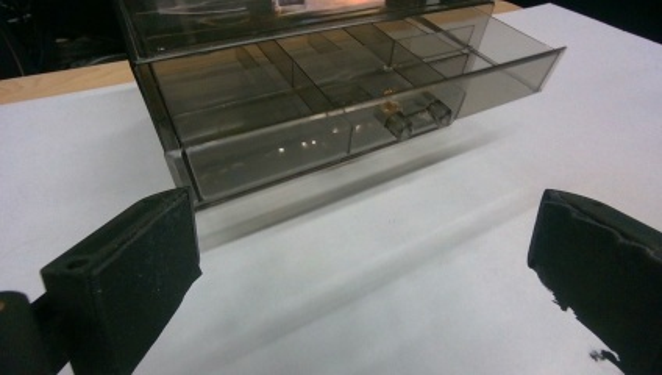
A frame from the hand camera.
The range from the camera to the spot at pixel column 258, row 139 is 5.3 in.
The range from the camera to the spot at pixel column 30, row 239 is 8.2 in.
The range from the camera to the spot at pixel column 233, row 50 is 7.0 in.
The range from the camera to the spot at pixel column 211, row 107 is 7.4 in.
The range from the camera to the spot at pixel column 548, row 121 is 12.8 in.
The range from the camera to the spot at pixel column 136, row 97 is 12.6 in.
